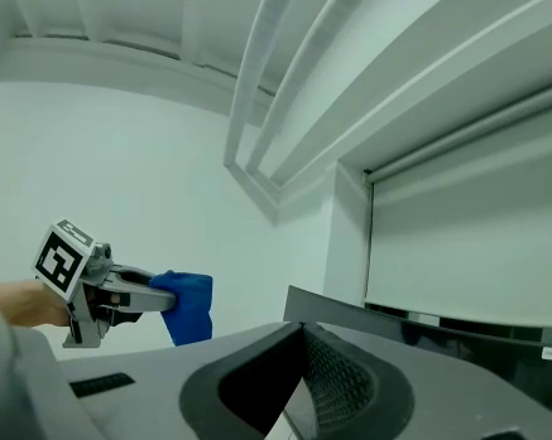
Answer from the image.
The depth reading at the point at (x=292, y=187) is 145.6 cm.
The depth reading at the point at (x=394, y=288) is 61.6 cm.
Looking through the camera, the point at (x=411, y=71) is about 49.9 cm away.
